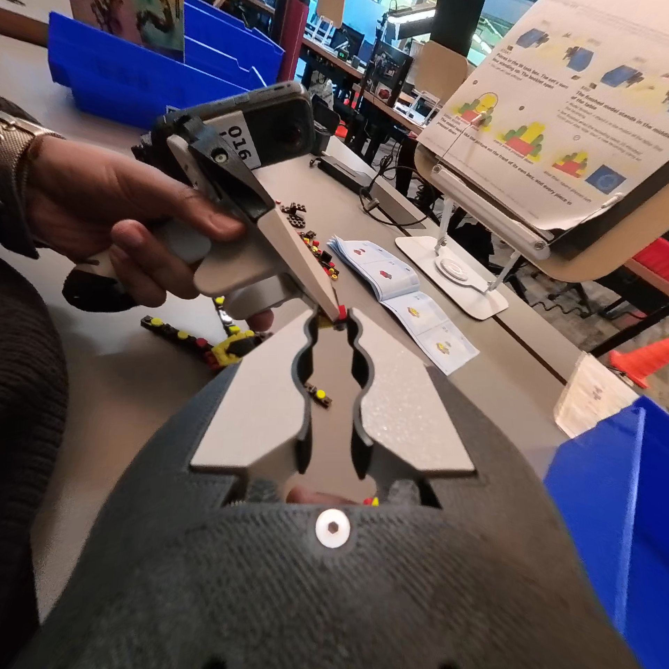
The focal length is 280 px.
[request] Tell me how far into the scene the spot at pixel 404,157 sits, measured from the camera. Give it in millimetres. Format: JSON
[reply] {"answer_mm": 2014}
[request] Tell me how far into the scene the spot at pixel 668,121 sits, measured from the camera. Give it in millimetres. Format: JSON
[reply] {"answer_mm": 318}
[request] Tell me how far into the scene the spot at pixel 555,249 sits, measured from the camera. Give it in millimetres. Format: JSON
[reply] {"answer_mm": 368}
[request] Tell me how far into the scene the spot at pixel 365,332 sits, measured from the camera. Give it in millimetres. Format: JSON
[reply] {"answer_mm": 112}
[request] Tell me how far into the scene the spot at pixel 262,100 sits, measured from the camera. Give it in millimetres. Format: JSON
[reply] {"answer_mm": 190}
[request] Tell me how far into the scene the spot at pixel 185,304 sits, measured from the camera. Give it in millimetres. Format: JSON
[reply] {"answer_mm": 265}
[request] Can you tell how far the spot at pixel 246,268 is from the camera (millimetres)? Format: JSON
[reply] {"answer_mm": 149}
